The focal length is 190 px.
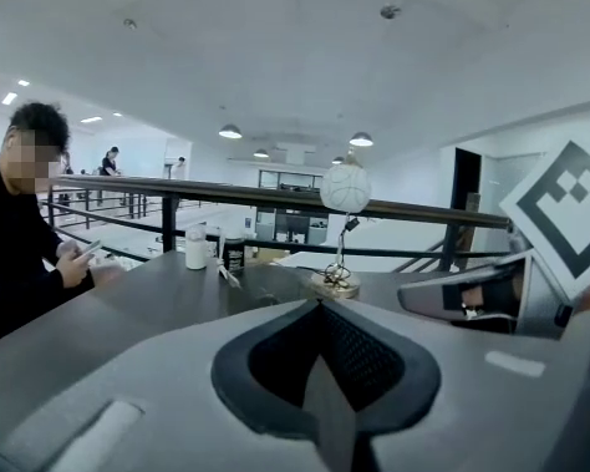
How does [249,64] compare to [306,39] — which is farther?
[249,64]

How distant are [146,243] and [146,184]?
431.6cm

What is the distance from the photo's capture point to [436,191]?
310.5 centimetres

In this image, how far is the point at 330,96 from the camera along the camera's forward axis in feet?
11.04

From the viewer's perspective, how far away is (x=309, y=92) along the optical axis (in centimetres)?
333.6

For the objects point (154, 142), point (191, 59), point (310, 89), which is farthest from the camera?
point (154, 142)

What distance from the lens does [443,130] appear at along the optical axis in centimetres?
231.6

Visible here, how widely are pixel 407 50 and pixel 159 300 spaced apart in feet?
13.01

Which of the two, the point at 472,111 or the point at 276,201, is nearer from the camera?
the point at 276,201

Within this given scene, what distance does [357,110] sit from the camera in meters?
3.67

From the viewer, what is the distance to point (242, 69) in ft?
8.93

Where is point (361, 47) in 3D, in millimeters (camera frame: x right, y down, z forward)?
(977, -2985, 2000)

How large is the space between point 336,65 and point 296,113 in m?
1.76

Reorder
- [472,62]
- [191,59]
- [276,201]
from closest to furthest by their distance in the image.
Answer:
1. [276,201]
2. [472,62]
3. [191,59]

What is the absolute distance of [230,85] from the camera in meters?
3.17

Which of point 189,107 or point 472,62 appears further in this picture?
point 189,107

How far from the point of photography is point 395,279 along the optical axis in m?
0.63

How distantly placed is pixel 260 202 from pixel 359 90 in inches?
153.82

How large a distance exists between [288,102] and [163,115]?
116.61 inches

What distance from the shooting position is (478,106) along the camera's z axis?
1496 mm

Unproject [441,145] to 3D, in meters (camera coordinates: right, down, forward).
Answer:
(2.663, -1.622, 2.572)

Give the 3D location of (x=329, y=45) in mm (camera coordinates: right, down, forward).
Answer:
(448, -3009, 2067)

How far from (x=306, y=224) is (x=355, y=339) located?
7.03 metres
